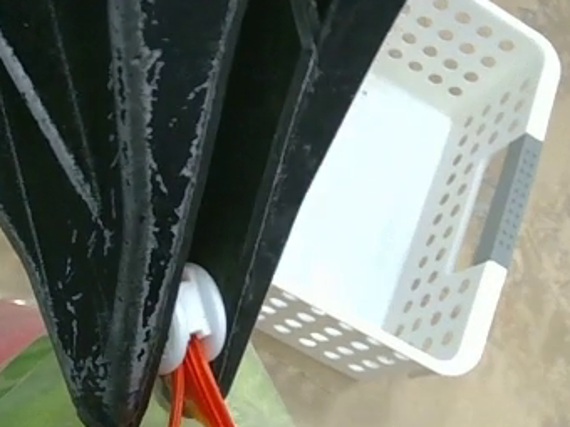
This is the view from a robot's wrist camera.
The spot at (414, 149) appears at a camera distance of 18.4 inches.
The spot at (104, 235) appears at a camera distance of 3.8 inches.
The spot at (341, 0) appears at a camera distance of 3.5 inches.
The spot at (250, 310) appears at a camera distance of 4.3 inches.
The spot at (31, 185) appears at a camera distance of 4.2 inches.
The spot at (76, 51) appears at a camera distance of 3.7 inches.
